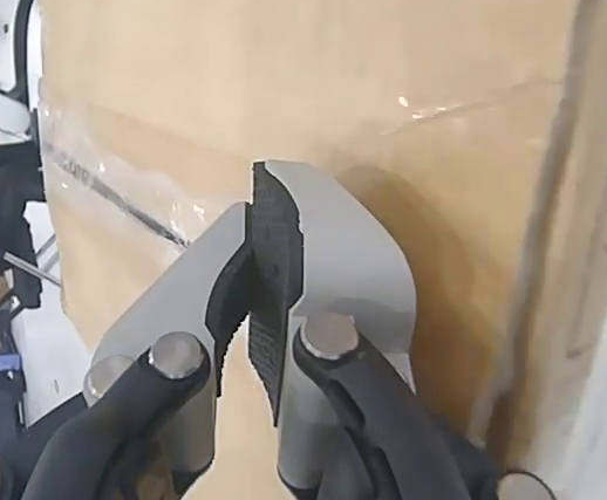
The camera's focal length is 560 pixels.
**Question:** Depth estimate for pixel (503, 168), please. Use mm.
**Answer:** Depth: 91 mm.

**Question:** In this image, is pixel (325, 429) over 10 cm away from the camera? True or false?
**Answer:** false

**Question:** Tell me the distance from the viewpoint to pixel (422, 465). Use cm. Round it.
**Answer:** Its depth is about 7 cm.

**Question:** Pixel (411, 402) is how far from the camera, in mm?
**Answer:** It's about 80 mm away.

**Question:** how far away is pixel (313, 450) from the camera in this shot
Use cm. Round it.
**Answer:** It's about 9 cm away.

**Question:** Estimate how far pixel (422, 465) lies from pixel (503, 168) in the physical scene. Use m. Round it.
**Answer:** About 0.05 m.

